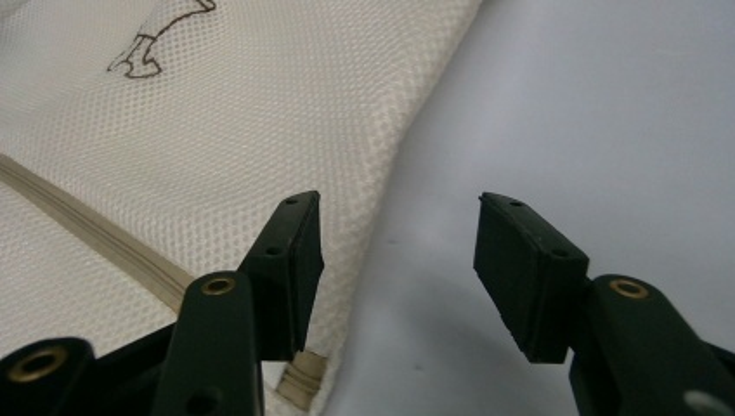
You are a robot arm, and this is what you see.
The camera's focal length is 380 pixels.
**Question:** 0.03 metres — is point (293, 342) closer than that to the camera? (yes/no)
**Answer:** No.

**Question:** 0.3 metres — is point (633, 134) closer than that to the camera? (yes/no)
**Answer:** Yes.

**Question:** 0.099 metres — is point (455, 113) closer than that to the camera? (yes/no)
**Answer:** No.

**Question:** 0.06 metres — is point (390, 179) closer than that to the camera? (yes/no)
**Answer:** No.

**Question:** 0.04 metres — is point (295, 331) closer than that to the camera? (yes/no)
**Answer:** No.

